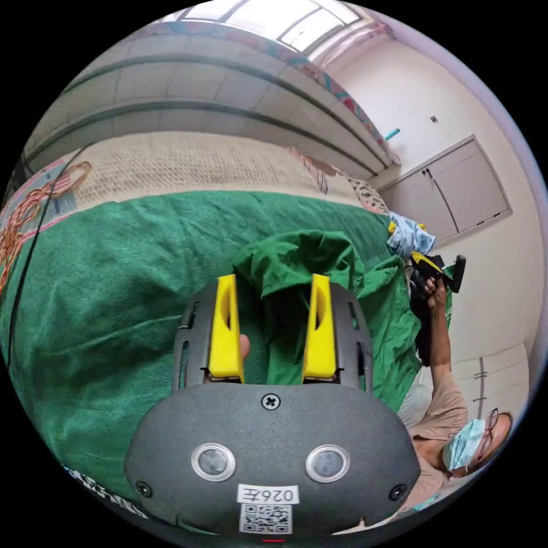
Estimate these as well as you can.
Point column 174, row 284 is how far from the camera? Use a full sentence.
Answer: Point column 174, row 284 has a depth from the camera of 7.6 in.
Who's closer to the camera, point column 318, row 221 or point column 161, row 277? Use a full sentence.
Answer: Looking at point column 318, row 221 and point column 161, row 277, what sits nearer the lens is point column 161, row 277.
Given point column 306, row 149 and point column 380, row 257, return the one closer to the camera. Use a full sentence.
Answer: Point column 306, row 149 and point column 380, row 257 differ in depth, and the closer of them is point column 380, row 257.
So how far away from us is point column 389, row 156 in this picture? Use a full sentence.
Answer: In this image, the depth of point column 389, row 156 is roughly 61.5 in.
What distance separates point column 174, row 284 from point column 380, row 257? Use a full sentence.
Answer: The distance separating point column 174, row 284 and point column 380, row 257 is roughly 29.9 in.
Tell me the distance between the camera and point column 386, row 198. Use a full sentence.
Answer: From the viewpoint of this photo, point column 386, row 198 is 85.5 in away.
